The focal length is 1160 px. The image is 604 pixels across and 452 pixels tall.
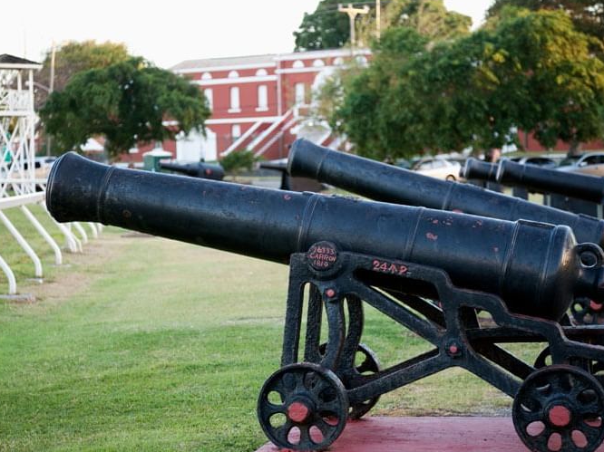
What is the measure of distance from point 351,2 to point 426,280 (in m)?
74.2

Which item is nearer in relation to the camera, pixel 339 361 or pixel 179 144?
pixel 339 361

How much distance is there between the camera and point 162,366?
26.6 feet

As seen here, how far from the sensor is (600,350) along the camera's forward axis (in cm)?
496

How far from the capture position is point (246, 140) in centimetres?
7078

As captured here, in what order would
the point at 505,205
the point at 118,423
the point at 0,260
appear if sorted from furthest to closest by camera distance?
the point at 0,260
the point at 505,205
the point at 118,423

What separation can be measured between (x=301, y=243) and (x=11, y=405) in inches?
103

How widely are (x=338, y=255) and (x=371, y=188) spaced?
3618 millimetres

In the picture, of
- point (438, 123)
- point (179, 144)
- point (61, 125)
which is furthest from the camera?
point (179, 144)

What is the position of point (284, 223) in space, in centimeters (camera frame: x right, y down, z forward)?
(-8, -1, 528)

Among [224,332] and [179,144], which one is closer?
[224,332]

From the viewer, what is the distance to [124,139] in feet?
169

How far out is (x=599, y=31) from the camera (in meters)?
51.4

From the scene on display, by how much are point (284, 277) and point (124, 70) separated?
3780cm

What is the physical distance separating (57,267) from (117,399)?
9.99 metres

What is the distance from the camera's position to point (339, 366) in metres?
5.35

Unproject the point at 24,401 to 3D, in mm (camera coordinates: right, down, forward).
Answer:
(-1683, 1065, 7024)

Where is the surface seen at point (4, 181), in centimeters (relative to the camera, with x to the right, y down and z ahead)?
(-750, -112, 2920)

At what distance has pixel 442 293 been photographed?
4.97 metres

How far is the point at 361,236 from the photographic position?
202 inches

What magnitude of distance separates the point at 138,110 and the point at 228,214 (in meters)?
47.1

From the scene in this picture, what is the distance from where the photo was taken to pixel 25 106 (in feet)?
104
